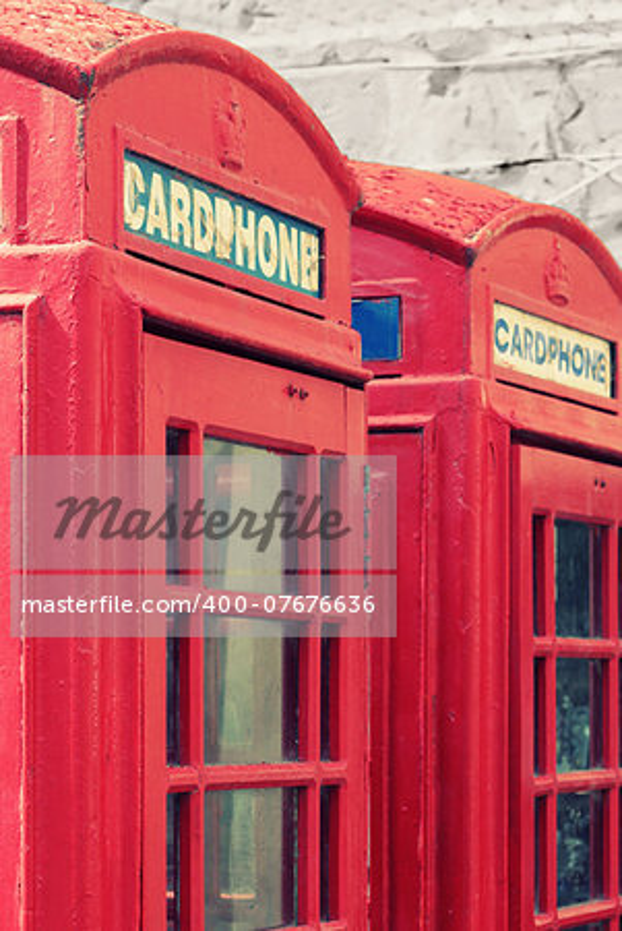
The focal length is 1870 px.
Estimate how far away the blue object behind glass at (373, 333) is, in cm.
347.7
